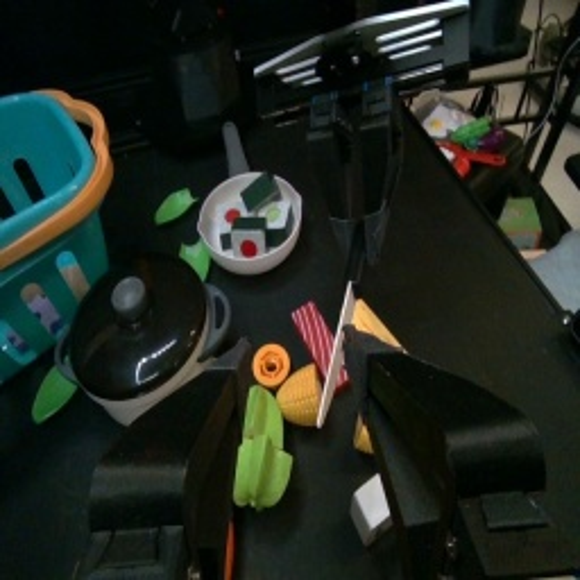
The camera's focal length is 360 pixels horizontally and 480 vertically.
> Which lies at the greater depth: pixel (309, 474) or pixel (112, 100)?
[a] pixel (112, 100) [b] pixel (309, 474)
a
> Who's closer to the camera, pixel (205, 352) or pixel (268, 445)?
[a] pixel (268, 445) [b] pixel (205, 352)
a
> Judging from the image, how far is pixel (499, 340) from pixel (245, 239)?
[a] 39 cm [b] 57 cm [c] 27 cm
c
